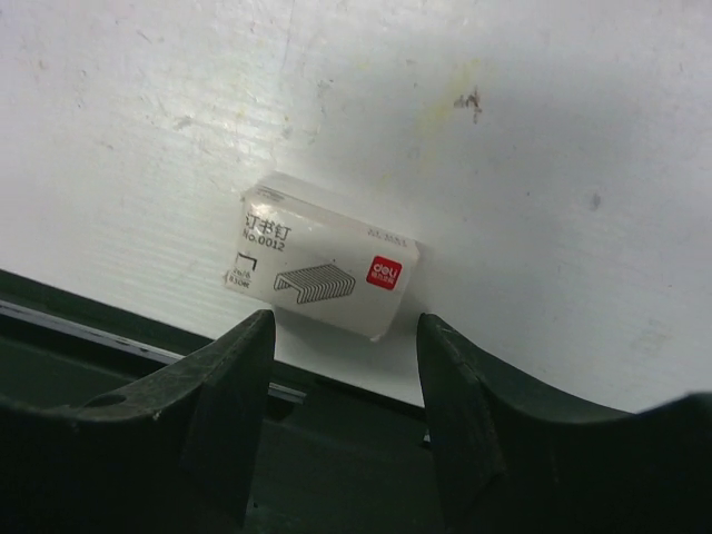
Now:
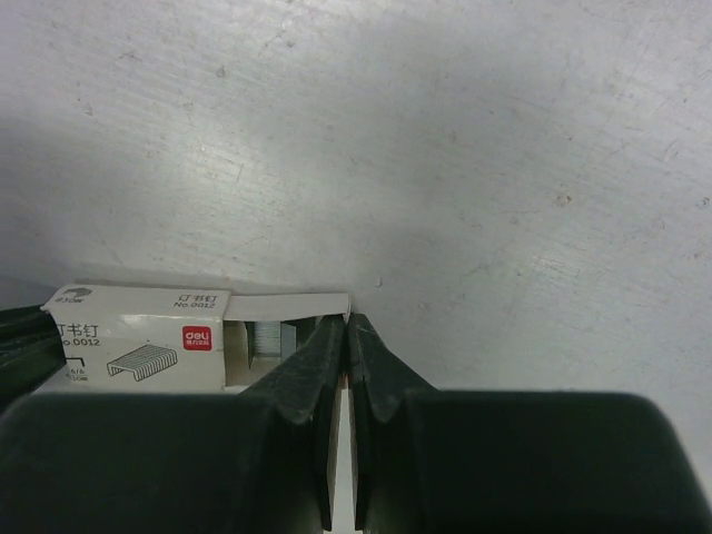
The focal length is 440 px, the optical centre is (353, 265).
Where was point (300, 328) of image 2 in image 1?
moved
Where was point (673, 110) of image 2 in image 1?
out of view
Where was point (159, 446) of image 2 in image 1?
on the gripper
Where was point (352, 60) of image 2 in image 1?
out of view
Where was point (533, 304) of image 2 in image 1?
out of view
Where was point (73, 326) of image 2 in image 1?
moved
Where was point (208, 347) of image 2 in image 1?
moved
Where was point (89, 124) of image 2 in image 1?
out of view
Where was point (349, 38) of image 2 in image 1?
out of view
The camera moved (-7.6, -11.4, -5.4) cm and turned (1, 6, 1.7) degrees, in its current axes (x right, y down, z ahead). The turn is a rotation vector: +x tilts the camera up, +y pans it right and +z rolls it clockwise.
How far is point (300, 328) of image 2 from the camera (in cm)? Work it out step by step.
In image 1: it moved, so can't triangulate
Estimated depth ~ 14.4 cm
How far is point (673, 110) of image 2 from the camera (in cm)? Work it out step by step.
In image 1: out of view, so can't triangulate
Estimated depth ~ 12.1 cm
